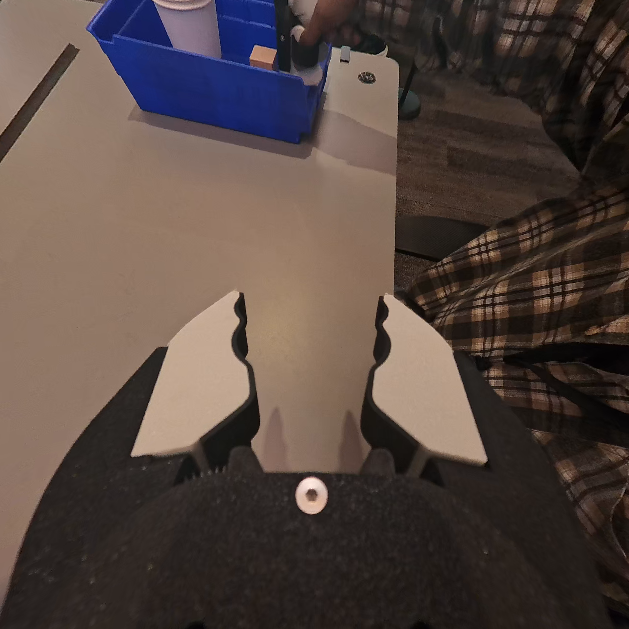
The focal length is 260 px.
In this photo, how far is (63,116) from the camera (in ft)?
1.36

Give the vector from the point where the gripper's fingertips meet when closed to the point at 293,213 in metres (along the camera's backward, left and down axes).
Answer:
(-0.249, 0.030, -0.141)

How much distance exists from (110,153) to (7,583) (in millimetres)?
511

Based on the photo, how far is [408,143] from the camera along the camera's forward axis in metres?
1.52

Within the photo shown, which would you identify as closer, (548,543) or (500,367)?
(548,543)

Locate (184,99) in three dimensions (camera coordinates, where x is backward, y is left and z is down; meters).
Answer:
(-0.397, 0.196, -0.323)

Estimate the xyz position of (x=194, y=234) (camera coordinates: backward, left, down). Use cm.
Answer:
(-36.6, 16.7, -11.2)

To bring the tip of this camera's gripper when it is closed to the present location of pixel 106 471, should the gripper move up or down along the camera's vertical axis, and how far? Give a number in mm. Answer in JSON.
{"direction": "down", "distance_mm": 43}

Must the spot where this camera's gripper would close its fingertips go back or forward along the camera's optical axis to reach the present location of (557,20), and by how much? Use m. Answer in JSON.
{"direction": "forward", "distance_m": 0.116}

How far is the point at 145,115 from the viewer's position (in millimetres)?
429

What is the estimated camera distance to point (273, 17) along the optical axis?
44.0 cm

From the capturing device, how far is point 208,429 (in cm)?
6.4

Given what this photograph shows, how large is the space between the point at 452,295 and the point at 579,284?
0.539 feet

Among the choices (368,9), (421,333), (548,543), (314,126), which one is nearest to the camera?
(548,543)

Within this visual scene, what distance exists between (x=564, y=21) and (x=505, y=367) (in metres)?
0.35

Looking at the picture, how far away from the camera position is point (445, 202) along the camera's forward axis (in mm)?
1399

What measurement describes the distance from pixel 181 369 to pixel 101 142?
51.3 centimetres

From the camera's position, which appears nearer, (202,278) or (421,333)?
(421,333)

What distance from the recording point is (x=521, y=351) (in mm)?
299

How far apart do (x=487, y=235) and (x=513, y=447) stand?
15.78 inches

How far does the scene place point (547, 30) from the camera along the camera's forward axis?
0.873 feet

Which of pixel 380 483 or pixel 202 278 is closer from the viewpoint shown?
pixel 380 483

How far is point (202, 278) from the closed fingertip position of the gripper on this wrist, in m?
0.25

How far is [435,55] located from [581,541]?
45.1 centimetres

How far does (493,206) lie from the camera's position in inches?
55.96

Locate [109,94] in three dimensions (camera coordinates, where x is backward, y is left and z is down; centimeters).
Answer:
(-43.7, 33.9, -36.4)

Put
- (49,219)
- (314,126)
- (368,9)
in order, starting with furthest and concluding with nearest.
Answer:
(314,126) > (49,219) > (368,9)
